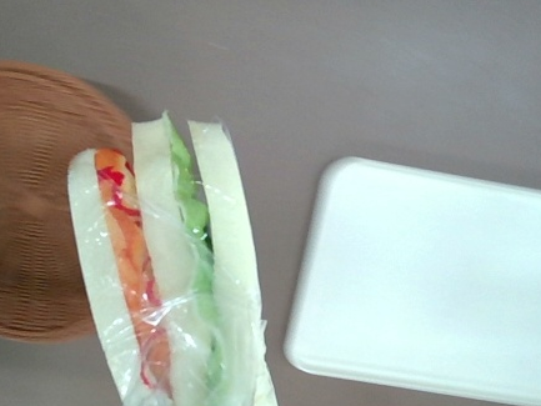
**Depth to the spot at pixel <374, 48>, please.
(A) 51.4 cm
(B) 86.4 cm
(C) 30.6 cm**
(A) 51.4 cm

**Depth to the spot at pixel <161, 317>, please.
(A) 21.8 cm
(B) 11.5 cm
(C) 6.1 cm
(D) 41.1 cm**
(B) 11.5 cm

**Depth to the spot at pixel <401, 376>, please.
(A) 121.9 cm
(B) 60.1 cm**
(B) 60.1 cm

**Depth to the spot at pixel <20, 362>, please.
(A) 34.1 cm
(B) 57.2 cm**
(B) 57.2 cm

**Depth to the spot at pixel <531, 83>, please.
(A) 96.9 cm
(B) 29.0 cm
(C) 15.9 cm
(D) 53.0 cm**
(D) 53.0 cm

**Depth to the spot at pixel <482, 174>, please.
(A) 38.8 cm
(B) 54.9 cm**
(B) 54.9 cm

